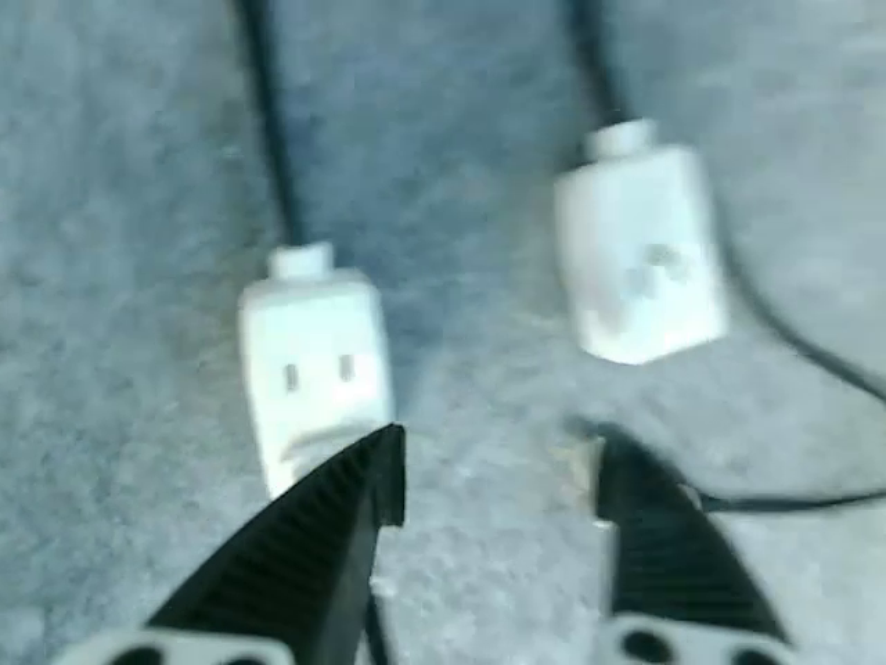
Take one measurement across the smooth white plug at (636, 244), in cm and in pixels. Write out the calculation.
Actual size: about 5.7 cm
Edges: (615, 124), (657, 357)
Size in pixels = sqrt((657 - 615)^2 + (357 - 124)^2) = 237 px
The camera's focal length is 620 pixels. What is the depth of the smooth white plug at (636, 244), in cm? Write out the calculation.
Distance from the camera = focal length * actual size / size in pixels = 620 * 5.7 / 237 = 14.9 cm
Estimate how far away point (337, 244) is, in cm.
14.7
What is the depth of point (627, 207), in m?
0.14
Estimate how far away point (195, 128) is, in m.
0.13
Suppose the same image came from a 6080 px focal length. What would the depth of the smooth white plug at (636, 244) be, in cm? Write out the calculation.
Distance from the camera = focal length * actual size / size in pixels = 6080 * 5.7 / 237 = 146.2 cm
